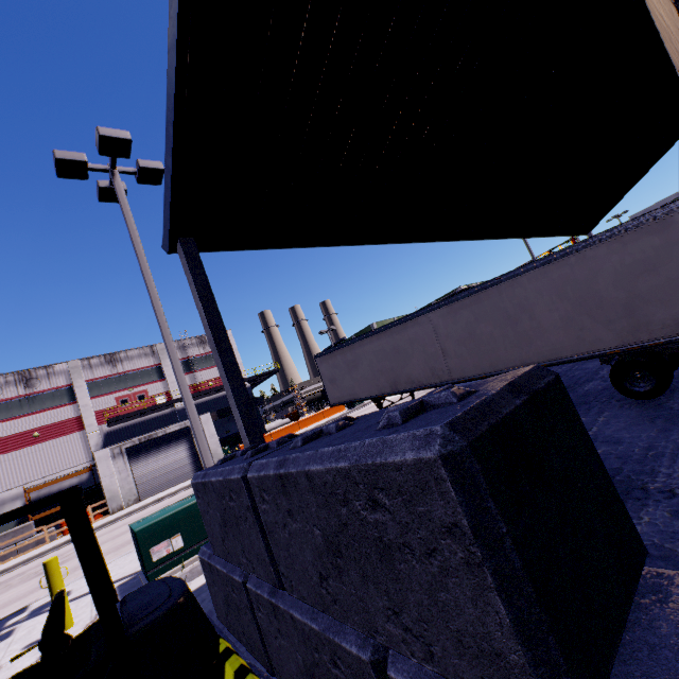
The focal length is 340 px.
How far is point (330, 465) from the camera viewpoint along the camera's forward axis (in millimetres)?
1632

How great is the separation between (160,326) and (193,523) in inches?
178

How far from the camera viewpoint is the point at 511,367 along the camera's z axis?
1011 cm

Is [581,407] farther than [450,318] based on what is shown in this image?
No

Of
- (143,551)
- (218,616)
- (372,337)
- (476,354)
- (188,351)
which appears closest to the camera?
(218,616)

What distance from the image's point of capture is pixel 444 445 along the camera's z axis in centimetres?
113

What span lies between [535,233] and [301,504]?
17203 mm

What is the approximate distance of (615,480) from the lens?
532 centimetres

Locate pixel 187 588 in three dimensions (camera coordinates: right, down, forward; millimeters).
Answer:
(-1231, 2012, 2746)

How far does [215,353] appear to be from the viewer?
5430 millimetres

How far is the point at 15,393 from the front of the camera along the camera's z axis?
3081 centimetres

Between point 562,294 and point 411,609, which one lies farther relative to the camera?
point 562,294

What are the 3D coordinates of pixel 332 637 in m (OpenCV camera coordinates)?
(-0.04, 1.75, 2.00)

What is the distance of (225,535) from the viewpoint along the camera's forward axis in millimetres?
3357

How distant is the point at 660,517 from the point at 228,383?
6.01m

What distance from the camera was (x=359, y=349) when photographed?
15086 mm

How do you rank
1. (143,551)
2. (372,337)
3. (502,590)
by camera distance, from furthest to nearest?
1. (372,337)
2. (143,551)
3. (502,590)

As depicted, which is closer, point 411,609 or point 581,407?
point 411,609

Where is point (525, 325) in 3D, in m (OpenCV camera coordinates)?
(5.25, -0.40, 9.57)

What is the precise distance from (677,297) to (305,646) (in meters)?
9.30

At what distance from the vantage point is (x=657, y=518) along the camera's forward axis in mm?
4223

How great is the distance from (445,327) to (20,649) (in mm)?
12115

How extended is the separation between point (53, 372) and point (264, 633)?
4018cm
